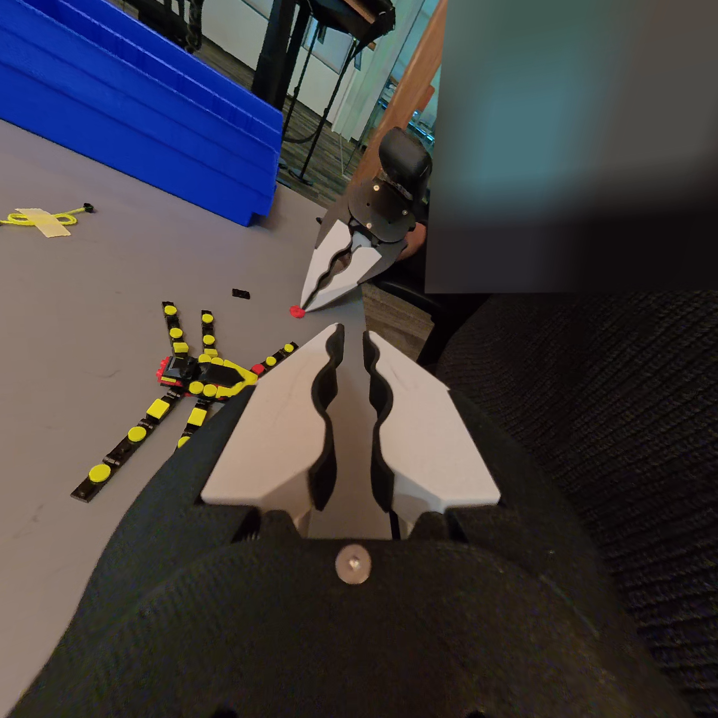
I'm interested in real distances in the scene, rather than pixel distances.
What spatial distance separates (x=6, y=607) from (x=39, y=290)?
0.592 ft

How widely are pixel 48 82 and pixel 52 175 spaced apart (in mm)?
80

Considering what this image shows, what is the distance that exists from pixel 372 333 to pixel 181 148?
1.108 ft

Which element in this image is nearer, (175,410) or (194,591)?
(194,591)

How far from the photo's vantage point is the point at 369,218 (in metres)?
0.322

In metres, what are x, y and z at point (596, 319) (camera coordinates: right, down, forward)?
(0.159, -0.027, 0.202)

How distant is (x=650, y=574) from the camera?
146 millimetres

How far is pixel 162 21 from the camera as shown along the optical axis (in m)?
2.275

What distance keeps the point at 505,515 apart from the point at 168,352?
0.759ft

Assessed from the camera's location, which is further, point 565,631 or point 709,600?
point 709,600

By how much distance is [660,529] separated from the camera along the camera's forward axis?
0.479ft

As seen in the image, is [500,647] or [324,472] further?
[324,472]

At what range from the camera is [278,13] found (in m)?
1.095

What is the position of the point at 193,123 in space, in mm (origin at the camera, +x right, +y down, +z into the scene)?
(-163, -233, 297)

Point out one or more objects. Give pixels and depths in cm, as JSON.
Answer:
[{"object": "spider model", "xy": [202, 375], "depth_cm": 20.0}]

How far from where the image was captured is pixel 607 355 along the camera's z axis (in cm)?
18.9

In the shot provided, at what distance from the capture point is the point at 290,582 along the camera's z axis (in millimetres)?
48

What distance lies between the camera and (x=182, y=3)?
2.455 m
